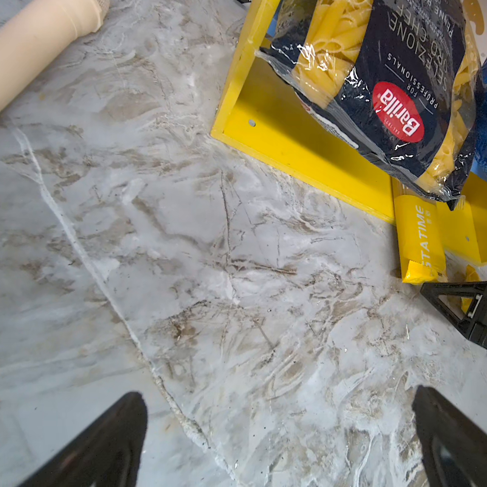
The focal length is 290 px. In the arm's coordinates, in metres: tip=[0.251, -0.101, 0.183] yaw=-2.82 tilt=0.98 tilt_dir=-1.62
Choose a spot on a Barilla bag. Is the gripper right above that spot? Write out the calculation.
Barilla bag: pixel (387, 88)
Spot straight below the gripper: (176, 396)
Error right in the image ~ 0.089 m
Error up in the image ~ 0.191 m
Image right, in the arm's axes = (cos(yaw), sin(yaw)) = (cos(-2.82), sin(-2.82)) = (-0.949, -0.316)
Image up, in the arm's axes = (-sin(yaw), cos(yaw)) = (0.316, -0.949)
Move = error right * image right + error up * image up = 0.089 * (-0.949, -0.316) + 0.191 * (0.316, -0.949) = (-0.024, -0.209) m
New position = tip + move = (0.251, -0.101) + (-0.024, -0.209) = (0.227, -0.310) m
Length of the move = sqrt((-0.024)**2 + (-0.209)**2) = 0.210 m
Lined up (within 0.02 m)? 0.210 >= 0.02, so no
